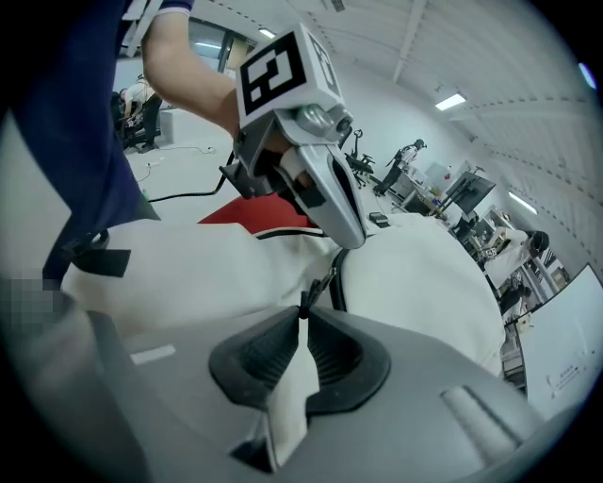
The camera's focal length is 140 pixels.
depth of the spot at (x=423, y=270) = 0.16 metres.
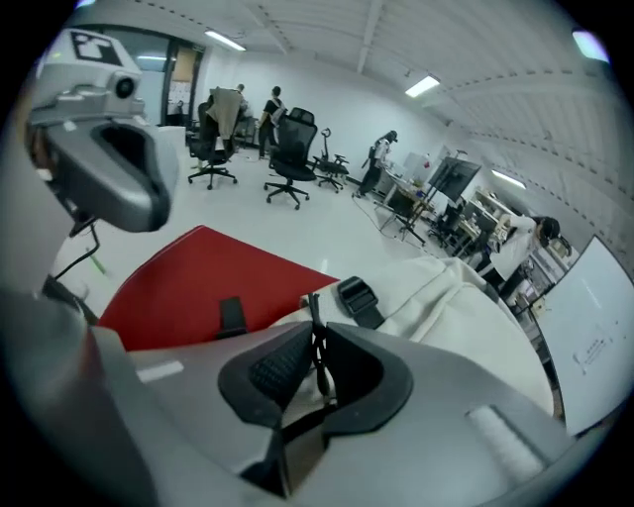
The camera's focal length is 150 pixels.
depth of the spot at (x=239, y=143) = 3.15 metres.
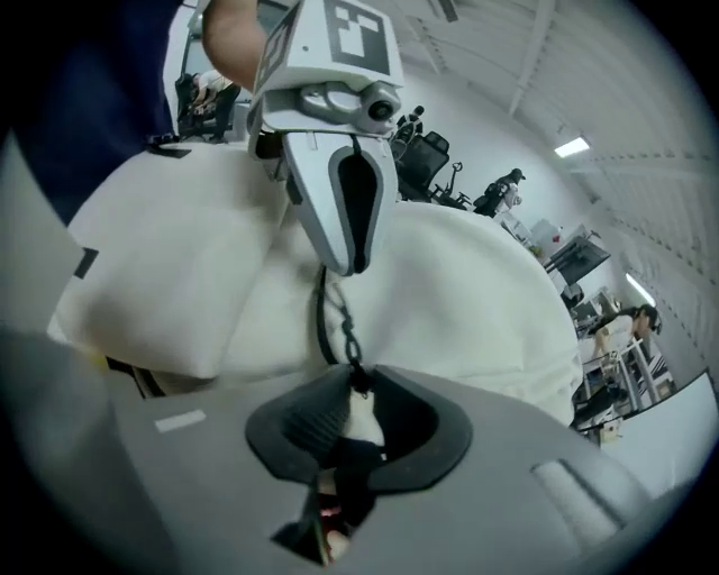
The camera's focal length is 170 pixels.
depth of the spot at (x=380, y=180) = 0.12 metres.
